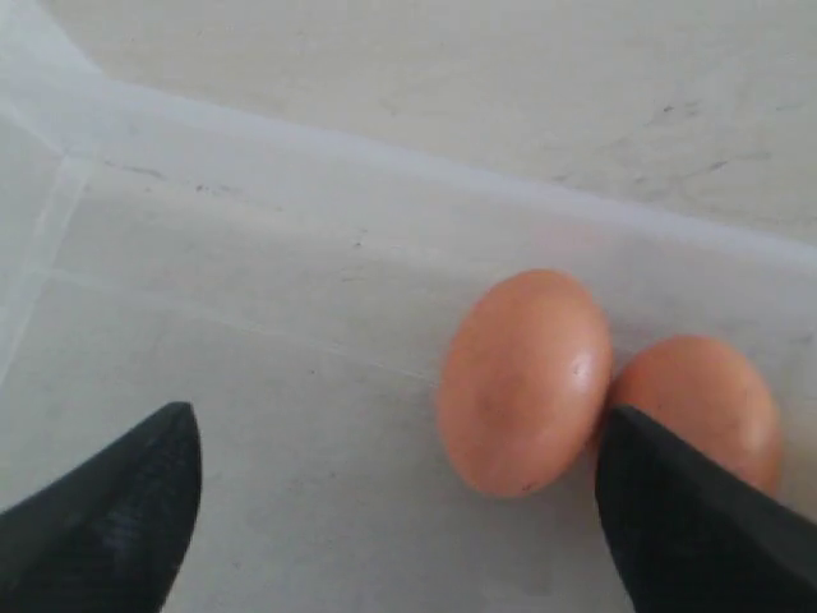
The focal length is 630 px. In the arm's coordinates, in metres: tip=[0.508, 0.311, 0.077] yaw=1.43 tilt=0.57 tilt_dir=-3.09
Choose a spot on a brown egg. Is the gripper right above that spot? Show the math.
Brown egg: pixel (526, 370)
Spot straight below the gripper: (430, 434)
Offset right in the picture: about 0.027 m
Offset up in the picture: about 0.018 m
Picture right, in the arm's axes = (cos(yaw), sin(yaw)) = (cos(1.43), sin(1.43)) = (0.140, 0.990)
Picture up, in the arm's axes = (-sin(yaw), cos(yaw)) = (-0.990, 0.140)
Move = offset right * picture right + offset up * picture up = 0.027 * (0.140, 0.990) + 0.018 * (-0.990, 0.140) = (-0.014, 0.029) m
New position = tip + move = (0.508, 0.311) + (-0.014, 0.029) = (0.494, 0.340) m
Distance to move = sqrt((-0.014)^2 + 0.029^2) = 0.032 m
Lined up (within 0.02 m)? 0.032 >= 0.02, so no
